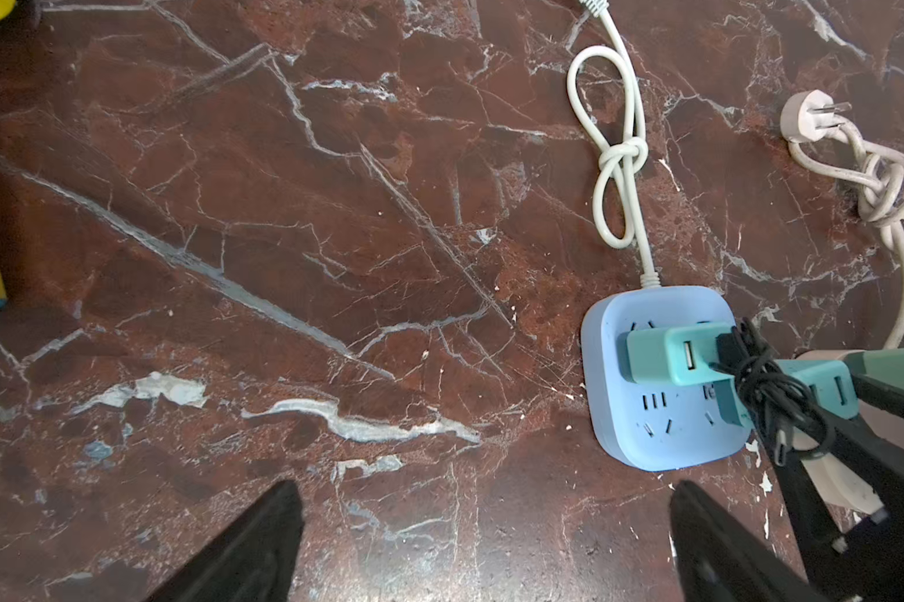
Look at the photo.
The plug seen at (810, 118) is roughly 4 cm across.
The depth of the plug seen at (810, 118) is 30 cm.
